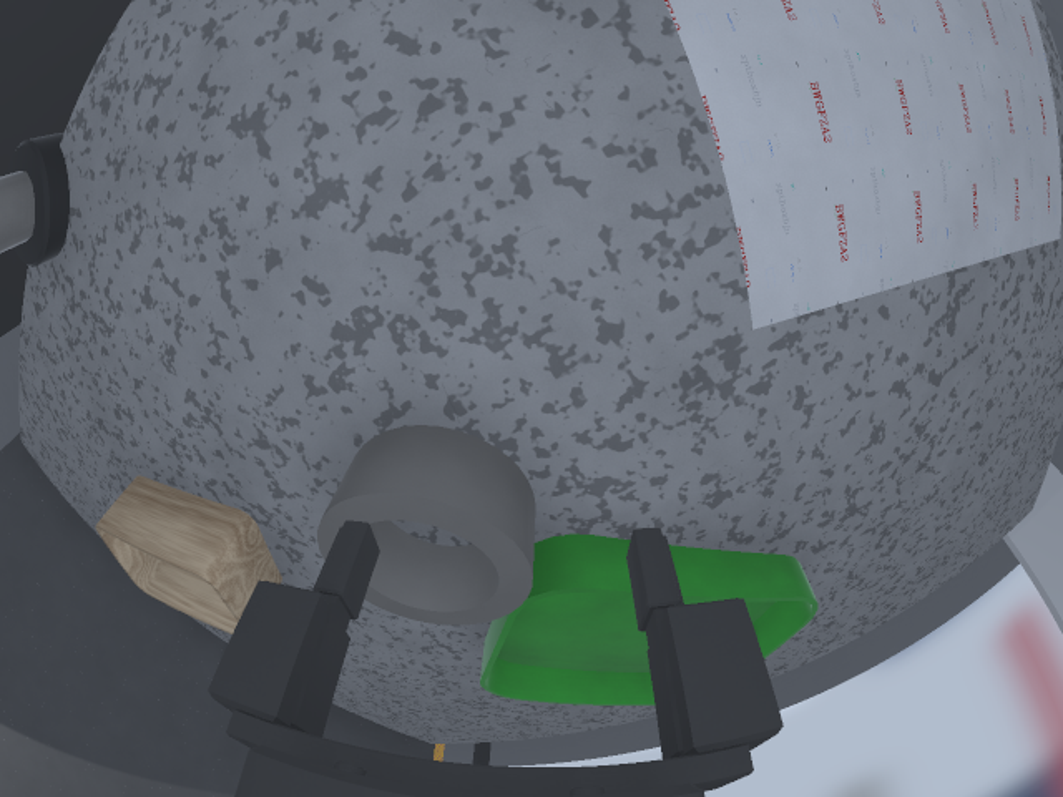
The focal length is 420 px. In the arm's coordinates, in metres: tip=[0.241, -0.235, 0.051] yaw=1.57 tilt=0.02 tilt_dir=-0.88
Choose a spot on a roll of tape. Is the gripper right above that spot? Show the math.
Roll of tape: pixel (450, 498)
Spot straight below the gripper: (520, 366)
Gap right in the picture: about -0.026 m
Gap up in the picture: about -0.037 m
Picture right, in the arm's axes = (cos(yaw), sin(yaw)) = (cos(1.57), sin(1.57)) = (0.001, 1.000)
Picture up, in the arm's axes = (-sin(yaw), cos(yaw)) = (-1.000, 0.001)
Move = gap right * picture right + gap up * picture up = -0.026 * (0.001, 1.000) + (-0.037) * (-1.000, 0.001) = (0.037, -0.026) m
New position = tip + move = (0.241, -0.235) + (0.037, -0.026) = (0.278, -0.261) m
Length of the move = sqrt(0.037^2 + (-0.026)^2) = 0.045 m
Lined up (within 0.02 m)? 0.045 >= 0.02, so no
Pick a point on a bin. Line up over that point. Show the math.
Bin: pixel (190, 547)
Spot straight below the gripper: (520, 366)
Gap right in the picture: about -0.226 m
Gap up in the picture: about -0.111 m
Picture right, in the arm's axes = (cos(yaw), sin(yaw)) = (cos(1.57), sin(1.57)) = (0.001, 1.000)
Picture up, in the arm's axes = (-sin(yaw), cos(yaw)) = (-1.000, 0.001)
Move = gap right * picture right + gap up * picture up = -0.226 * (0.001, 1.000) + (-0.111) * (-1.000, 0.001) = (0.111, -0.226) m
New position = tip + move = (0.241, -0.235) + (0.111, -0.226) = (0.352, -0.461) m
Length of the move = sqrt(0.111^2 + (-0.226)^2) = 0.252 m
Lined up already (within 0.02 m)? 0.252 >= 0.02, so no
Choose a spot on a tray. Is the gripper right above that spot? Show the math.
Tray: pixel (603, 628)
Spot straight below the gripper: (520, 366)
Gap right in the picture: about 0.060 m
Gap up in the picture: about -0.225 m
Picture right, in the arm's axes = (cos(yaw), sin(yaw)) = (cos(1.57), sin(1.57)) = (0.001, 1.000)
Picture up, in the arm's axes = (-sin(yaw), cos(yaw)) = (-1.000, 0.001)
Move = gap right * picture right + gap up * picture up = 0.060 * (0.001, 1.000) + (-0.225) * (-1.000, 0.001) = (0.225, 0.060) m
New position = tip + move = (0.241, -0.235) + (0.225, 0.060) = (0.466, -0.175) m
Length of the move = sqrt(0.225^2 + 0.060^2) = 0.233 m
Lined up (within 0.02 m)? 0.233 >= 0.02, so no
